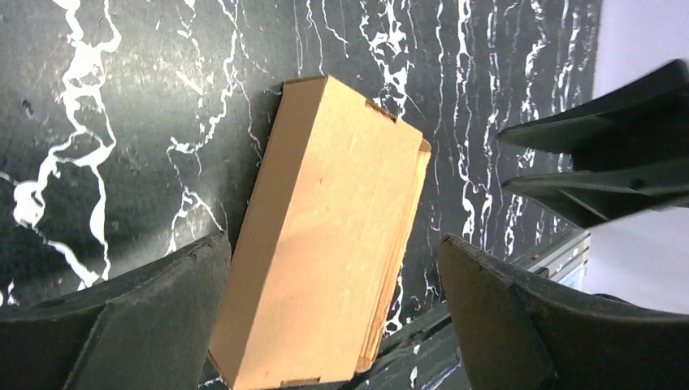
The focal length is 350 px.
Tool tip moves 6 centimeters along its heading. Still short of the cardboard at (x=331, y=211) afterwards?
[A] Yes
[B] No
[B]
teleop check: sideways distance from claw to the cardboard?
left 0.2 centimeters
